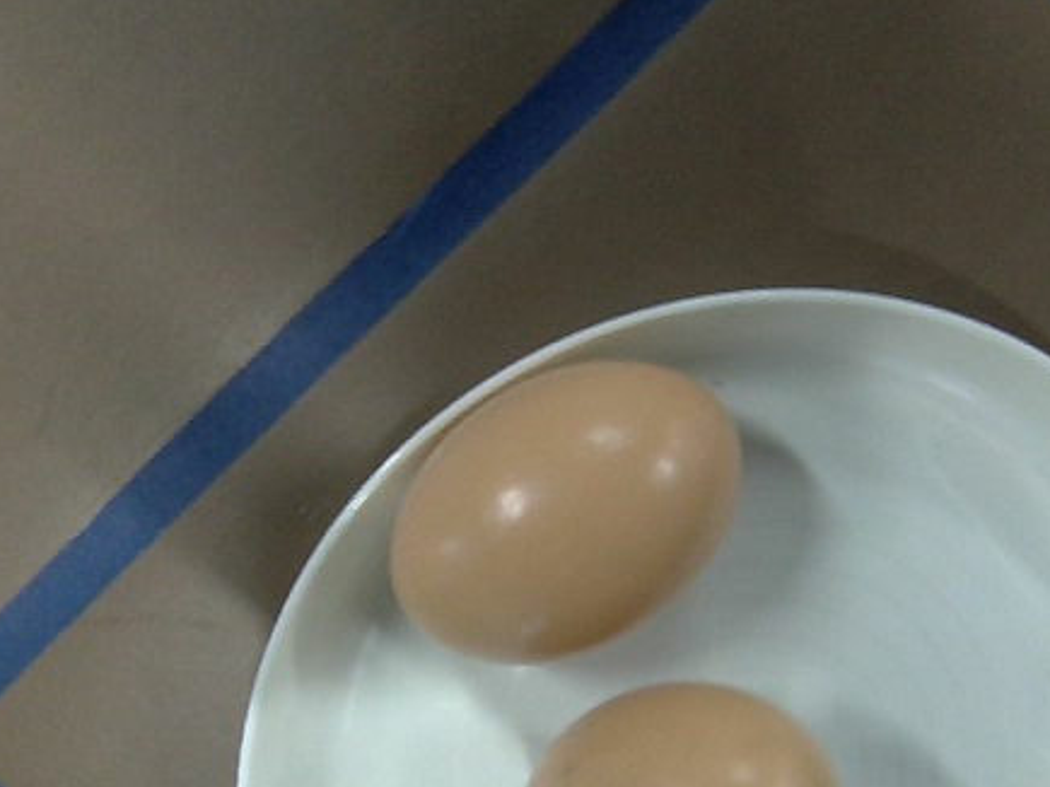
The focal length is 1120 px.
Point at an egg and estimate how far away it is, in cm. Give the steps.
Location: (575, 500)
Edges: (415, 621), (714, 397)
Apparent size = sqrt((714 - 415)^2 + (621 - 397)^2) = 374 px
Physical size ≈ 5.8 cm
Distance = focal length * physical size / apparent size = 1120 * 5.8 / 374 = 17.4 cm
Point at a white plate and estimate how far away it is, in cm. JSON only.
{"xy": [971, 573], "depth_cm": 20.5}
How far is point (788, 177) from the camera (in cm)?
18.9
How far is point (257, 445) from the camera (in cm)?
19.1
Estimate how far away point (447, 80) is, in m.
0.180
